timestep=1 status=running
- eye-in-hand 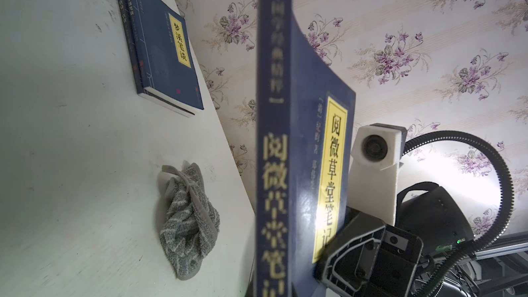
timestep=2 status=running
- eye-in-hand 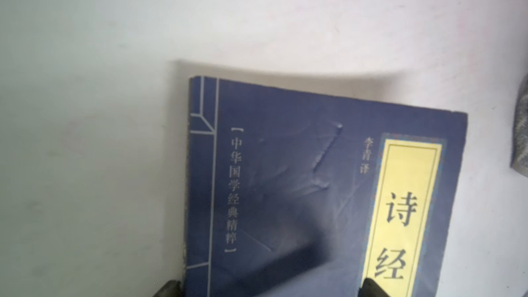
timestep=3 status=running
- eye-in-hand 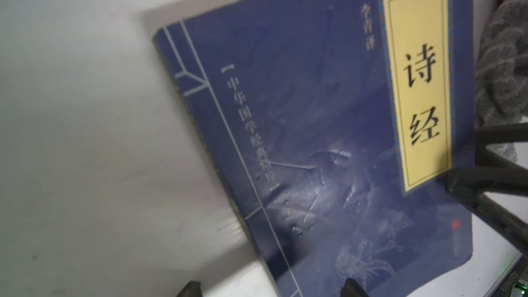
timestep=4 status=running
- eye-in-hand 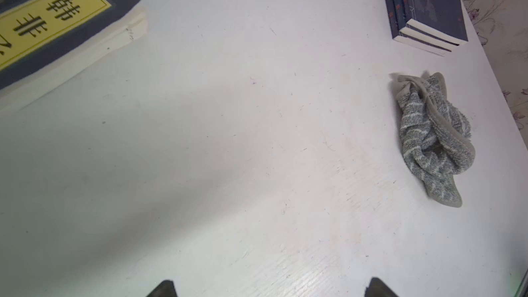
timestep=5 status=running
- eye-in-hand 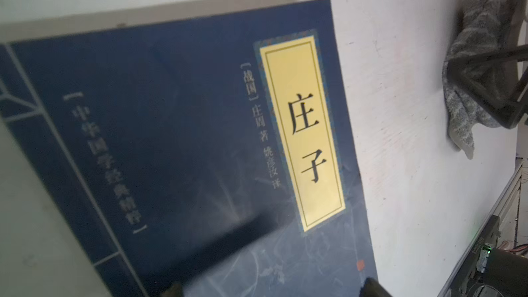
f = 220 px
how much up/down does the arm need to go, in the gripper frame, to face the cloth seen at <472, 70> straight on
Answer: up by 0.066 metres
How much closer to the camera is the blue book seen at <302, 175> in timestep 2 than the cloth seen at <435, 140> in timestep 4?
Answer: 0.195 metres
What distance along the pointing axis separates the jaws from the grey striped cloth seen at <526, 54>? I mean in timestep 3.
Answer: roughly 0.122 metres
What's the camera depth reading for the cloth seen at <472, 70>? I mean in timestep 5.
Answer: roughly 0.218 metres
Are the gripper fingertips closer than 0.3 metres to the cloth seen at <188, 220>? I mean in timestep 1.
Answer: yes
